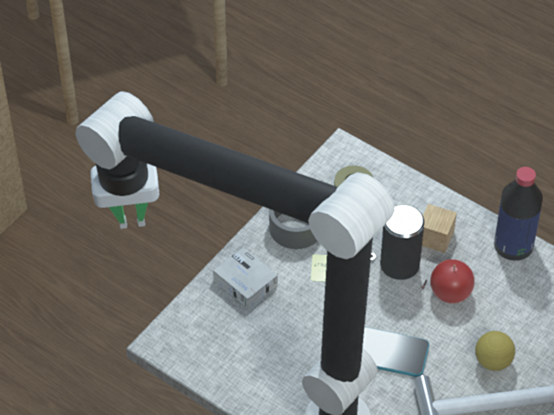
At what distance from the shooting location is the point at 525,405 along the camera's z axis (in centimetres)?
263.9

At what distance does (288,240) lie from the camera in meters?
2.829

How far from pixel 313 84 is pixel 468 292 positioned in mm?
1539

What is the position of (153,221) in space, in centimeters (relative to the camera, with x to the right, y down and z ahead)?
(-28.4, 3.3, 392.8)

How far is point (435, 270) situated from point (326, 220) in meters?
0.614

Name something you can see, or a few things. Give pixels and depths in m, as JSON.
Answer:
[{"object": "box", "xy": [245, 277], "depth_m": 2.773}, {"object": "can", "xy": [402, 243], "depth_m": 2.722}]

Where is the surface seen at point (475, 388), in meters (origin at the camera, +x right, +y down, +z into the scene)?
(0.311, 0.284, 2.671)

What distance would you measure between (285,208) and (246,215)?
1.702 meters

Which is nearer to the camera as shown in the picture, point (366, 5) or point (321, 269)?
point (321, 269)

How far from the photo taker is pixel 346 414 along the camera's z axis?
254.1 cm

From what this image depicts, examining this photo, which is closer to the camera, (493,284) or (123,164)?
(123,164)

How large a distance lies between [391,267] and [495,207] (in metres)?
1.220

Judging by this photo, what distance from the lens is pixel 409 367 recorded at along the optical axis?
105.74 inches

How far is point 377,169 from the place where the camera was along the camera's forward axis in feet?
9.692

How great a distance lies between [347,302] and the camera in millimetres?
2310

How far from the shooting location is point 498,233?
280.8 centimetres

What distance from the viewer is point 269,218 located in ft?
9.308

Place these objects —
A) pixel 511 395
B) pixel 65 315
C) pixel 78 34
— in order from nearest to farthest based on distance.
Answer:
pixel 511 395 → pixel 65 315 → pixel 78 34
